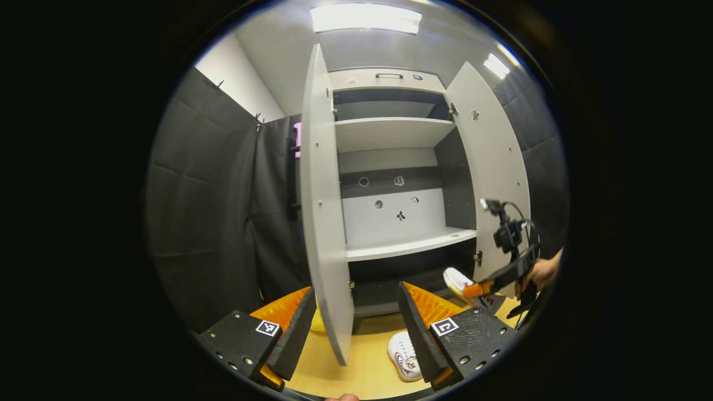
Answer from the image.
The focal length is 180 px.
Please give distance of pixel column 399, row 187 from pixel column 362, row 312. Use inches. Somewhere around 21.9 inches.
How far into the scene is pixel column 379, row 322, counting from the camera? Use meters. The camera is 0.480 meters from pixel column 379, row 322.
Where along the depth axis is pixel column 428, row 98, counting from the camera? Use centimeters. It's 56.8 centimeters away.
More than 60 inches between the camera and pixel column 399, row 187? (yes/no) no
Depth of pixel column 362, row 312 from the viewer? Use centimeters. About 40.4 centimeters.
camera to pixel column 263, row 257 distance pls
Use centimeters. Around 113.7 centimeters.
